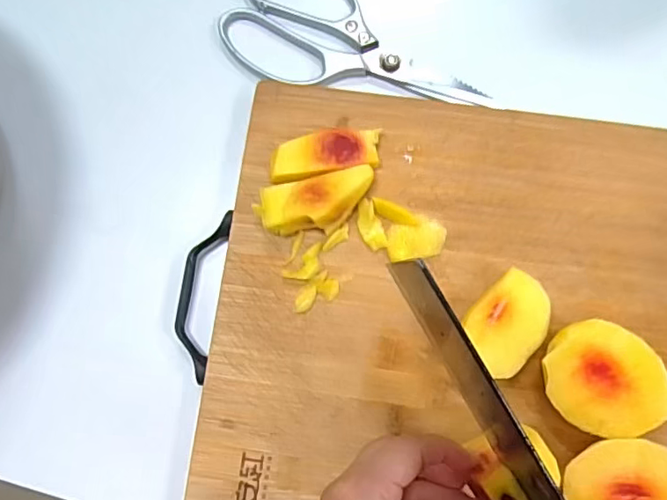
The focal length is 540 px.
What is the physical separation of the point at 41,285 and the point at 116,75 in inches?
6.26

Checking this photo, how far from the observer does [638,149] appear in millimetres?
352

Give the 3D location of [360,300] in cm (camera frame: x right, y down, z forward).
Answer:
(1.7, 3.2, 34.2)

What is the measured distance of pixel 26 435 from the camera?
14.60 inches

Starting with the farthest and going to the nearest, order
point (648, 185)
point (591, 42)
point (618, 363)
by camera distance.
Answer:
point (591, 42) > point (648, 185) > point (618, 363)

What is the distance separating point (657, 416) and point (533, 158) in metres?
0.167

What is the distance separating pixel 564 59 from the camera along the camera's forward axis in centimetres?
40.5

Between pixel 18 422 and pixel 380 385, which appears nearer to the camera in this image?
pixel 380 385

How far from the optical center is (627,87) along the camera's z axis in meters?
0.402

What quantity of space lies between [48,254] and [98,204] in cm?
4.7

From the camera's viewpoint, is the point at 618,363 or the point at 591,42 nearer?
the point at 618,363

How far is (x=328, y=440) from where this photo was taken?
0.332m

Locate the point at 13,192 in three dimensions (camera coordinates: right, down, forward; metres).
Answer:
(-0.220, -0.040, 0.374)

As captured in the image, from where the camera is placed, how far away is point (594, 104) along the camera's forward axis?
1.329 feet

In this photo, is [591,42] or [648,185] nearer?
[648,185]

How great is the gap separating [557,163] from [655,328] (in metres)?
0.119

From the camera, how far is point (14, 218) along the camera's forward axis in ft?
1.216

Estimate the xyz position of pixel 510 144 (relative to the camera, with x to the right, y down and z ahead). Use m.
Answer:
(0.115, -0.068, 0.352)

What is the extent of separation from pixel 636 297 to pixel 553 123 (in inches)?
4.79

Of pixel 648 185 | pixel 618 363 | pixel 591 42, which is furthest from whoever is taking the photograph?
pixel 591 42

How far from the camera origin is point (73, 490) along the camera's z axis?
0.363 meters

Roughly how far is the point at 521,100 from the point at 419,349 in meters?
0.206

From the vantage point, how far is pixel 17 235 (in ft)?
1.208
